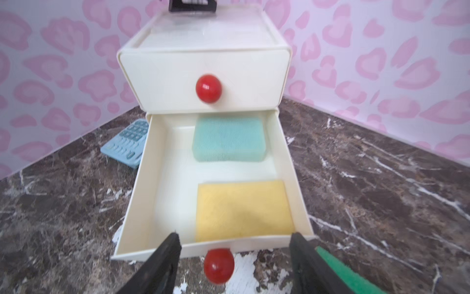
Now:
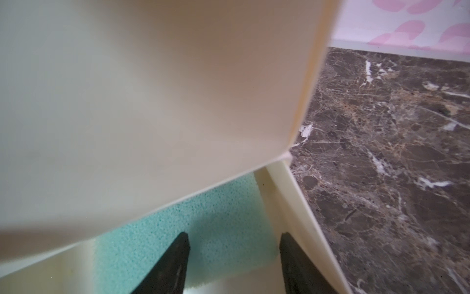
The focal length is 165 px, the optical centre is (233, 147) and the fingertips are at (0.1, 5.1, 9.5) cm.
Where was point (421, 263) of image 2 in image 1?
[334, 204]
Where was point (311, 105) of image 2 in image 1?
[295, 130]
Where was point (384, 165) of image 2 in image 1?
[326, 163]
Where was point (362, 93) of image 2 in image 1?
[323, 131]
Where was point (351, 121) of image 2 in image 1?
[314, 141]
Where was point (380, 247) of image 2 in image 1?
[316, 194]
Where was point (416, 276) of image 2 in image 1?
[330, 209]
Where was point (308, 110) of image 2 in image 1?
[293, 130]
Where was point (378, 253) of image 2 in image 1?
[314, 197]
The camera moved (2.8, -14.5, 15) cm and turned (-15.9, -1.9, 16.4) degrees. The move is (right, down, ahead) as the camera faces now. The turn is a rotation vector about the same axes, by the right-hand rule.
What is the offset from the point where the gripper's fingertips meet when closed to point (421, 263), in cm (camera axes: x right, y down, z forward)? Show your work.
In image 1: (334, 204)
Lens distortion: small
Without the rotation = (334, 204) rotated by (15.9, 1.9, -16.4) degrees = (344, 127)
Parallax in y = 127 - 263 = -136 px
Pixels from centre = 127 - 147 = -20 px
Depth = (focal length * move down - pixels from centre * move ahead) / parallax = (165 * (-14.5) - (-20) * 15) / (-136) = (-2392.5 - (-300)) / (-136) = -2092.5 / (-136) = 15.4 cm
Right of the camera: about 17.7 cm
Down from the camera: about 10.1 cm
Offset = (right, down, depth) - fingertips = (17.7, 10.1, 15.4) - (0.1, 5.1, 9.5) = (17.6, 5.0, 5.9) cm
Between the fingers? no
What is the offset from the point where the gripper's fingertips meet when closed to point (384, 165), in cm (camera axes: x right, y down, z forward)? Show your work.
In image 1: (326, 163)
Lens distortion: small
Without the rotation = (326, 163) rotated by (15.9, 1.9, -16.4) degrees = (331, 88)
Parallax in y = 88 - 165 = -77 px
Pixels from centre = 88 - 147 = -59 px
Depth = (focal length * move down - pixels from centre * move ahead) / parallax = (165 * (-14.5) - (-59) * 15) / (-77) = (-2392.5 - (-885)) / (-77) = -1507.5 / (-77) = 19.6 cm
Right of the camera: about 18.1 cm
Down from the camera: about 1.9 cm
Offset = (right, down, depth) - fingertips = (18.1, 1.9, 19.6) - (0.1, 5.1, 9.5) = (18.0, -3.2, 10.1) cm
Between the fingers? no
